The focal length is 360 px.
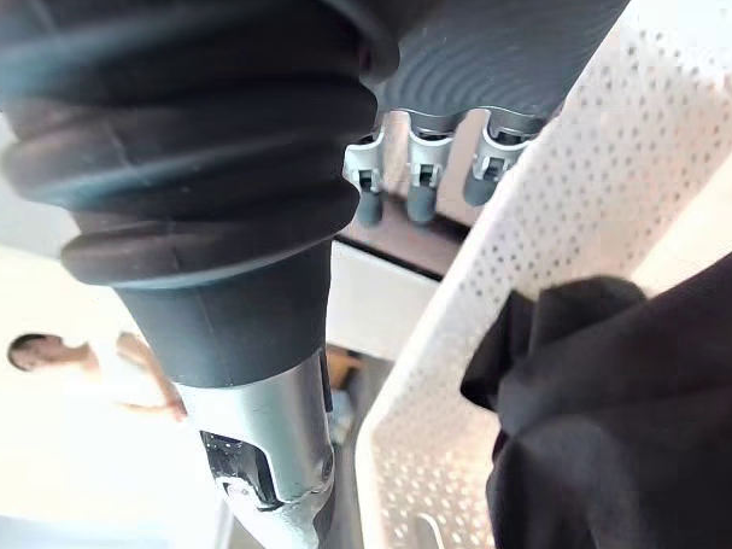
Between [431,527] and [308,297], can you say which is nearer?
[308,297]

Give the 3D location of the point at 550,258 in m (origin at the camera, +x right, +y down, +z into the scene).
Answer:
(0.123, -0.010, 0.247)

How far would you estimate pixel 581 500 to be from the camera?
0.134m

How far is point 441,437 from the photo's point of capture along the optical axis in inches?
11.57

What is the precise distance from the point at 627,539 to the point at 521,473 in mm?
48

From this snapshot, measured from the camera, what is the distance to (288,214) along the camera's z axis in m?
0.056

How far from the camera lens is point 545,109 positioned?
9.9 cm

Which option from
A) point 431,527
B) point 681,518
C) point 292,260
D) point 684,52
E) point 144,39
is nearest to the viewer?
point 144,39

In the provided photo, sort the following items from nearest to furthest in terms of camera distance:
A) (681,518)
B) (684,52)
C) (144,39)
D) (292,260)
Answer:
1. (144,39)
2. (292,260)
3. (681,518)
4. (684,52)

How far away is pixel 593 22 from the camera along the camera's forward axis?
0.230 ft

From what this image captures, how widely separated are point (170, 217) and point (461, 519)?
0.315 meters

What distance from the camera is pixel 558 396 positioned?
0.159 meters

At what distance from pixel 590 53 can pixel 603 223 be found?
0.630 feet

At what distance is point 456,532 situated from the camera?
0.266 m

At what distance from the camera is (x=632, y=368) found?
14.0cm

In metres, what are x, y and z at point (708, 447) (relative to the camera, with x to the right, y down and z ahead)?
(0.105, 0.053, 0.110)

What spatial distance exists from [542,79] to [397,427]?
0.265 metres

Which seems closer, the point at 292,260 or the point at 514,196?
the point at 292,260

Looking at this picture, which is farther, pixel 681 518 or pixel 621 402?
pixel 621 402

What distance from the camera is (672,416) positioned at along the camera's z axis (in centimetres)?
12.1

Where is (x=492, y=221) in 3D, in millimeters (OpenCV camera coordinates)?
(81, -34, 238)

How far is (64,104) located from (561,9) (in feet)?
0.263

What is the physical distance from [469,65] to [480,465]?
0.308 meters
